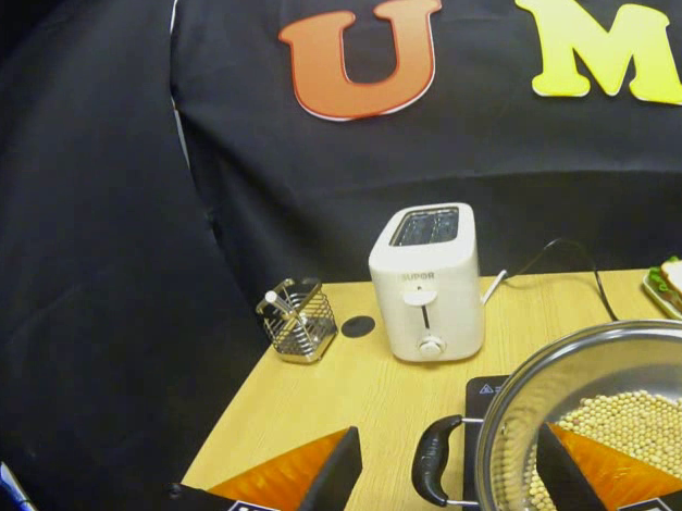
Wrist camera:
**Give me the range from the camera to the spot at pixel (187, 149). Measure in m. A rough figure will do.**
0.66

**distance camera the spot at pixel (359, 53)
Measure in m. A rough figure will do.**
0.53

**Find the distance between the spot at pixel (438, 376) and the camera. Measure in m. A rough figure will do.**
0.36

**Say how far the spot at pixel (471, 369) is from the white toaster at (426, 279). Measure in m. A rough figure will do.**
0.14

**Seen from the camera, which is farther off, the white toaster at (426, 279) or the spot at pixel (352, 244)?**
spot at pixel (352, 244)

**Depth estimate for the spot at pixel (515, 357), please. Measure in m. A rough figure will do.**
0.36

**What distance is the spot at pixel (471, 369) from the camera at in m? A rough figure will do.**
0.36

